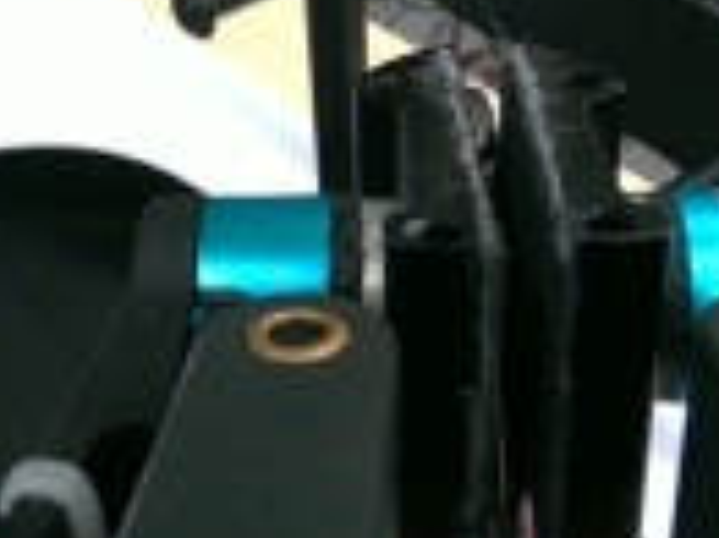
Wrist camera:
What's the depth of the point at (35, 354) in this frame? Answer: 354 millimeters
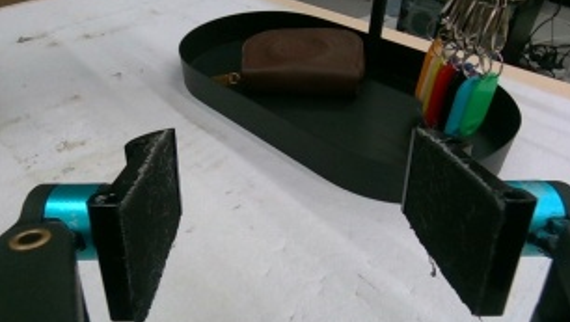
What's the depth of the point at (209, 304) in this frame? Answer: 196 millimeters
